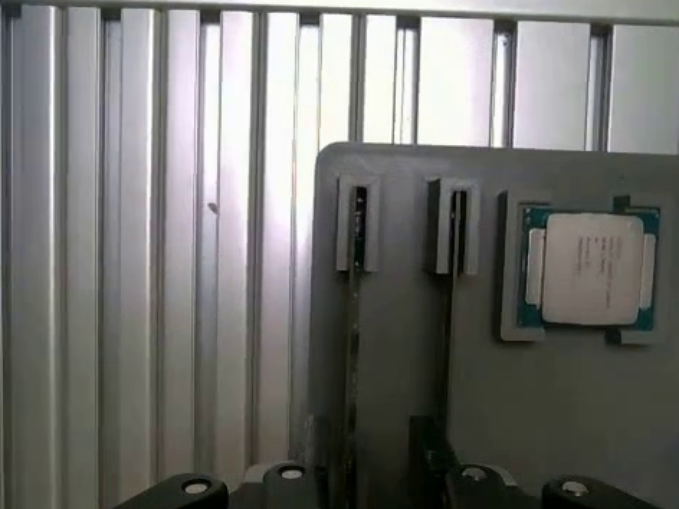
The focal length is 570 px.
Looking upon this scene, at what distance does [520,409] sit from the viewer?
228 mm

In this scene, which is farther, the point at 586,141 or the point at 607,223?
the point at 586,141

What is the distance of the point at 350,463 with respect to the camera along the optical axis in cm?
21.4

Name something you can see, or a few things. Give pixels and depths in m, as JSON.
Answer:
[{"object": "ram", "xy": [357, 352], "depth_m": 0.225}, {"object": "gray holder", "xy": [558, 417], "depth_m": 0.229}, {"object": "CPU", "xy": [584, 271], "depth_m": 0.214}]

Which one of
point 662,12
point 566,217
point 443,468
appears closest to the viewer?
point 443,468

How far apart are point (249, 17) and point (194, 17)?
0.072 ft

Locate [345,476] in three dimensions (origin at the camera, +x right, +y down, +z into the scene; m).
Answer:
(0.002, 0.085, 0.214)

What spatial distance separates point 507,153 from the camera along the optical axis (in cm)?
22.6

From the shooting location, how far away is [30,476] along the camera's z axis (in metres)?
0.229

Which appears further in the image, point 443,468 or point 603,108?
point 603,108

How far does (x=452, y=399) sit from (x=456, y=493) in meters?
0.130

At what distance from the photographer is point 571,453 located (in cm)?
23.0

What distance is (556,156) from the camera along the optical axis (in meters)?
0.227

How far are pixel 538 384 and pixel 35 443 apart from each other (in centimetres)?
20.9

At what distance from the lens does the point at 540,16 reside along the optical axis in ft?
0.761

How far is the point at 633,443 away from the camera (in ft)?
0.757

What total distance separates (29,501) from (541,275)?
228 mm

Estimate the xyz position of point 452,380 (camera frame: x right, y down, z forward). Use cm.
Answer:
(4.5, 5.0, 22.5)
